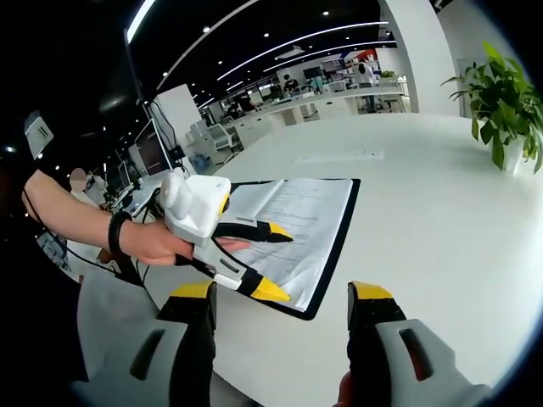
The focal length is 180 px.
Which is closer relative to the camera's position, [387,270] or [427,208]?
[387,270]

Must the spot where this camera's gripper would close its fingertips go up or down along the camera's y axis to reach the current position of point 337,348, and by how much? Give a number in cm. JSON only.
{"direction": "down", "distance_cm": 9.6}

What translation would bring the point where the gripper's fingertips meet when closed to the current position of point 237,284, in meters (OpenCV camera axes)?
(-0.051, 0.027, 0.064)

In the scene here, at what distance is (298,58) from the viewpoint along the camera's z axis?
4.29m

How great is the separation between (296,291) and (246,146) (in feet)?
10.24

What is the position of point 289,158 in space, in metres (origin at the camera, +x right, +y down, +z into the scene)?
(0.041, -0.178, 0.631)

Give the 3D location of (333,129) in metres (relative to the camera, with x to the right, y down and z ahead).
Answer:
(0.256, -0.368, 0.760)

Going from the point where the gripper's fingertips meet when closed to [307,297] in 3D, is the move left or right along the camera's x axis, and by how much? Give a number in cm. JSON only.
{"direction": "right", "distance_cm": 3.4}

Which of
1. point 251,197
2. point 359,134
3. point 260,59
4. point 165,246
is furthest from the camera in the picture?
point 260,59

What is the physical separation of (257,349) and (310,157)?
548mm

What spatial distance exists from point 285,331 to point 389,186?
330 mm

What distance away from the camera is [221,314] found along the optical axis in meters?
0.23

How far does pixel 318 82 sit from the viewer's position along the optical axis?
4485 mm

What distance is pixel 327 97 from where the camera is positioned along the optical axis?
204.8cm

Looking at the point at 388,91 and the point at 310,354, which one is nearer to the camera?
the point at 310,354

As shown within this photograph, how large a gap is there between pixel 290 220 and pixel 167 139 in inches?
186.34

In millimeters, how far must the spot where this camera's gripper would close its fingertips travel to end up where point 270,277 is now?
132

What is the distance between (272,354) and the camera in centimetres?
16.4

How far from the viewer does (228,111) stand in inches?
183.13

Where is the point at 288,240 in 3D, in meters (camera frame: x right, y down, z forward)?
(0.017, 0.055, 0.293)

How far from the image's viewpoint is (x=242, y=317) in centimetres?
22.0

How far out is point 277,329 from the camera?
0.629ft

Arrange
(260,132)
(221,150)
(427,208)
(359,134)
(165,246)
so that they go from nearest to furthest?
(165,246)
(427,208)
(359,134)
(260,132)
(221,150)

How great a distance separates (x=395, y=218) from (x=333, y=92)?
3128 millimetres

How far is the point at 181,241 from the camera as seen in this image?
0.619 ft

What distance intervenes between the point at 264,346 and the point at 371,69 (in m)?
5.04
